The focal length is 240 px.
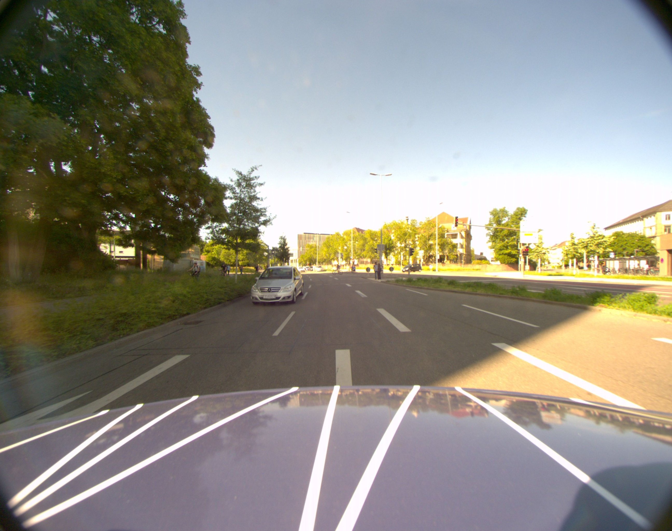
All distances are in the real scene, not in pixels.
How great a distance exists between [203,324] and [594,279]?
2800 cm

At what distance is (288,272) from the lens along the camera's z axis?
1096cm

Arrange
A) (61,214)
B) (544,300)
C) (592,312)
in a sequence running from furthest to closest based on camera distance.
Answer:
(61,214), (544,300), (592,312)

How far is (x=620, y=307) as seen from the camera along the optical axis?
7239 mm

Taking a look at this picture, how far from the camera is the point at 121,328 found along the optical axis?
18.4 feet

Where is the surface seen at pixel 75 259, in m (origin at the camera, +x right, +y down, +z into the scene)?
(-21.37, -0.73, 19.30)

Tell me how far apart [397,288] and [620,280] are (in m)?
18.4

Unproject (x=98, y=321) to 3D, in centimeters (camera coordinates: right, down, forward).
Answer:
(-548, 122, 543)

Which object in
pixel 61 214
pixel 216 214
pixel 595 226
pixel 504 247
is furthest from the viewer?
pixel 504 247

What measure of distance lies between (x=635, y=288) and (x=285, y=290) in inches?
763

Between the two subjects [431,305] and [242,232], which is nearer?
[431,305]

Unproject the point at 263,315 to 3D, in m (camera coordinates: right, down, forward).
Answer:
(-2.59, 1.67, 8.31)

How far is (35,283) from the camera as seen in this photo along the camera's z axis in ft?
38.0

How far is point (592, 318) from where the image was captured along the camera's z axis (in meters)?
6.46

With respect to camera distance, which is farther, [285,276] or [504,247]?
[504,247]

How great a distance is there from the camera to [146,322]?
5743 millimetres

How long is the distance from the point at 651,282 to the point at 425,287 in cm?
1694

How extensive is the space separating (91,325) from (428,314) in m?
8.38

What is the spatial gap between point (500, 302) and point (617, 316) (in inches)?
121

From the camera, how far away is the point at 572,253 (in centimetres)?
3036

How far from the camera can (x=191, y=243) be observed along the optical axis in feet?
65.5

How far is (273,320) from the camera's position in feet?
24.7

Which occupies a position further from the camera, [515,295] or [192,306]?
[515,295]
